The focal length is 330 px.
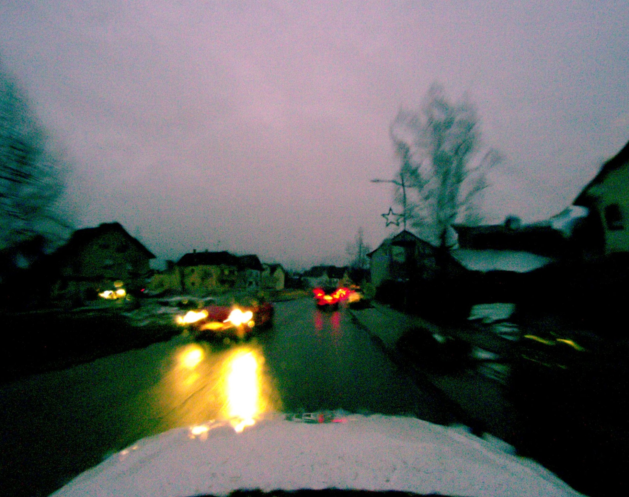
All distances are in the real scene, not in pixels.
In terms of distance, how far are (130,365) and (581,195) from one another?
27.4 m

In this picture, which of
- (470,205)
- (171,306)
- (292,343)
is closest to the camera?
(470,205)

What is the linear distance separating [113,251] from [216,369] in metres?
52.7

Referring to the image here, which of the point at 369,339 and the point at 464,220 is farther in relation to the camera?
the point at 369,339

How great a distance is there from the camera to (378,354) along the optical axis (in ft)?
24.3

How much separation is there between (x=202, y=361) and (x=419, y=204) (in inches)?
216

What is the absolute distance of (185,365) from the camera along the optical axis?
20.6 ft

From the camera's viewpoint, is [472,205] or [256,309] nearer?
[472,205]

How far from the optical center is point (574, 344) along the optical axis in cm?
256

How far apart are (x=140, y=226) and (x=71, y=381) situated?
1287 cm

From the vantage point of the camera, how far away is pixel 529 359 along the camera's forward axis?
121 inches

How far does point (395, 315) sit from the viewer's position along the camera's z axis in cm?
1676

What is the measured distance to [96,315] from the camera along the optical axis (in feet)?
47.7

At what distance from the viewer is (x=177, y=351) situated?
7.84 m

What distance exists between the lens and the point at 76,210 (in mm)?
10740

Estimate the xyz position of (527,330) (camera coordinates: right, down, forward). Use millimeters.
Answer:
(2025, 777, 3153)

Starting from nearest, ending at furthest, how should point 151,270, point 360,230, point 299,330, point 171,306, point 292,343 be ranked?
point 292,343
point 299,330
point 171,306
point 360,230
point 151,270

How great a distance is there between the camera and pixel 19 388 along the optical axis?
5044mm

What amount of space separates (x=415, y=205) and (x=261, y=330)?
257 inches

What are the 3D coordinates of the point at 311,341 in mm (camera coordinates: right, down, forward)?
(-92, 2591, 9184)

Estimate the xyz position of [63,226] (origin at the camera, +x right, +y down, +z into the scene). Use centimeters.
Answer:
(-798, -66, 1054)

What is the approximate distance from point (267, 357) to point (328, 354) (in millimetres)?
1366

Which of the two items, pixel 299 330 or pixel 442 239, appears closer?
pixel 442 239
